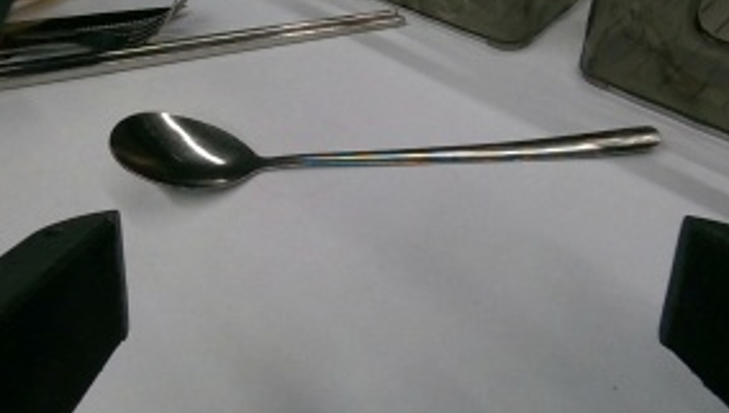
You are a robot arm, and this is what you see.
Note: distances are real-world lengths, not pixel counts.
The vector from pixel (114, 393) to pixel (496, 339) has a length of 0.103 m.
From the lens, pixel (496, 339) is about 0.147 m away.
The distance from the camera to pixel (191, 126) is 0.195 m.
